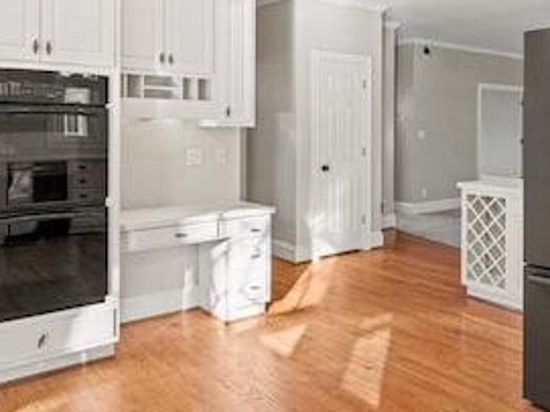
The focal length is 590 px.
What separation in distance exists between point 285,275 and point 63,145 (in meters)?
2.70

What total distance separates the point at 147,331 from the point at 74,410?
3.60ft

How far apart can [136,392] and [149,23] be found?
2.24m

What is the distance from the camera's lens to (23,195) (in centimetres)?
337

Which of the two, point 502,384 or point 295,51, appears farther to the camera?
point 295,51

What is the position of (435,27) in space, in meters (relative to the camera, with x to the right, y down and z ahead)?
(2.16, -2.40, 7.49)

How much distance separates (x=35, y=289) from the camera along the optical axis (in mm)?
3490

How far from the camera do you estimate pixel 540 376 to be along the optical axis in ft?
9.08

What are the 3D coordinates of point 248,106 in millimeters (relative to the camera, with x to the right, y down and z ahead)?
(-172, -754, 4448)

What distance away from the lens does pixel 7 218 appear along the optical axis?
334 centimetres

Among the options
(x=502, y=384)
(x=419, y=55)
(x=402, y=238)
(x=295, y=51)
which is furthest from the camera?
(x=419, y=55)

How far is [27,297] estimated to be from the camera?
3.47 metres

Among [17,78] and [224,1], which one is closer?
[17,78]

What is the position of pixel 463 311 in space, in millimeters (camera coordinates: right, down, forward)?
(1423, 782, 4333)

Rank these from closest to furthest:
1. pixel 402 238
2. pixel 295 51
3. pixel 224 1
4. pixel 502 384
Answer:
pixel 502 384, pixel 224 1, pixel 295 51, pixel 402 238

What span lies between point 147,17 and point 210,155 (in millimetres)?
1165

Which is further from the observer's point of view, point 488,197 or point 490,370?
point 488,197

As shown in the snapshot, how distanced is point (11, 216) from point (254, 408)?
1.59 meters

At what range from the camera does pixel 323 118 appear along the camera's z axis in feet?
19.8

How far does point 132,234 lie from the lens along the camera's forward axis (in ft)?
12.8

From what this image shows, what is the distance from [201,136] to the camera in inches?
181

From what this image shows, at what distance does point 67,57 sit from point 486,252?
10.5 ft

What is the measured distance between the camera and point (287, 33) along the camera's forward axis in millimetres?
5820
